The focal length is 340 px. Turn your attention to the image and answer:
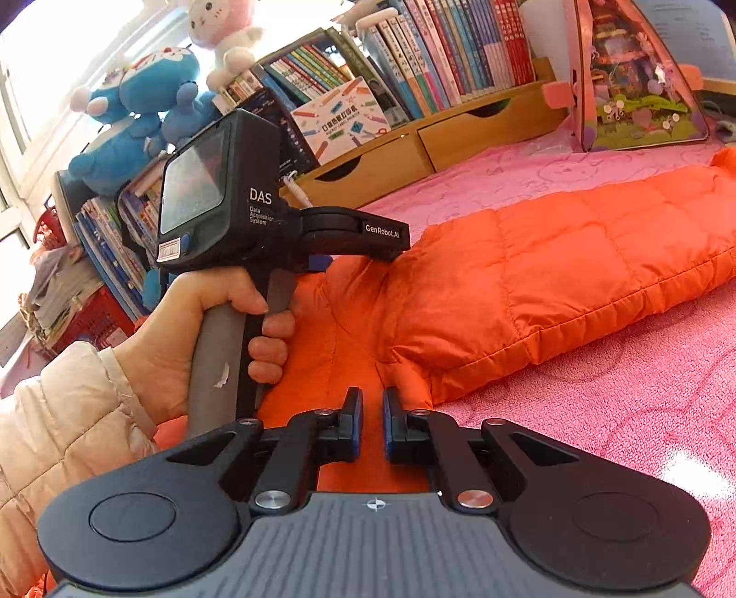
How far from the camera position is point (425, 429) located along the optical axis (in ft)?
0.309

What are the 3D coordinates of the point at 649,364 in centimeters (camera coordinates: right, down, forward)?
(11.9, 2.1, 11.4)

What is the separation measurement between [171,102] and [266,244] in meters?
0.494

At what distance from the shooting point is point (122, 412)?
13.4cm

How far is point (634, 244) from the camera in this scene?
0.139m

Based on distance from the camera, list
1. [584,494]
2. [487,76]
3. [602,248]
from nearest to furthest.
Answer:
[584,494] < [602,248] < [487,76]

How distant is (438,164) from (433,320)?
0.368 meters

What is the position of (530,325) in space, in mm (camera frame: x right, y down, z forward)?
(66, 4, 138)

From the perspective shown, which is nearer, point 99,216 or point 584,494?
point 584,494

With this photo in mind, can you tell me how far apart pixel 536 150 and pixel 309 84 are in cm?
35.8

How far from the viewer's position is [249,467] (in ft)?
0.240

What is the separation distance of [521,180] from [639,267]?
9.49 inches

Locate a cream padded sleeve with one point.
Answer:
(60, 414)

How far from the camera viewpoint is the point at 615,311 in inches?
4.84

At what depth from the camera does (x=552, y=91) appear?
30.9 centimetres

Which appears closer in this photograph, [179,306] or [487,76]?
[179,306]

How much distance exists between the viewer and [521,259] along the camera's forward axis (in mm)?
171

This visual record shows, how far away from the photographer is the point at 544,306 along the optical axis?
0.457 feet
